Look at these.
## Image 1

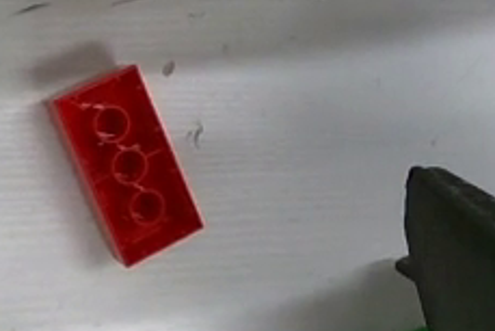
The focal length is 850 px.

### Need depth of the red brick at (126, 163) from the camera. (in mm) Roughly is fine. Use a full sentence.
The red brick at (126, 163) is at a depth of 298 millimetres.

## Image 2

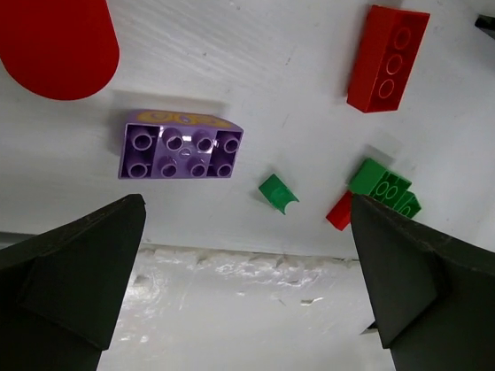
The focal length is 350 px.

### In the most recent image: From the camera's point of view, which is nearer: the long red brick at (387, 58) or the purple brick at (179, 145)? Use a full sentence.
Checking the long red brick at (387, 58) against the purple brick at (179, 145), the one with less depth is the purple brick.

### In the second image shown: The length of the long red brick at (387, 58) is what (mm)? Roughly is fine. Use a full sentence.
Physically, the long red brick at (387, 58) is about 63 millimetres in length.

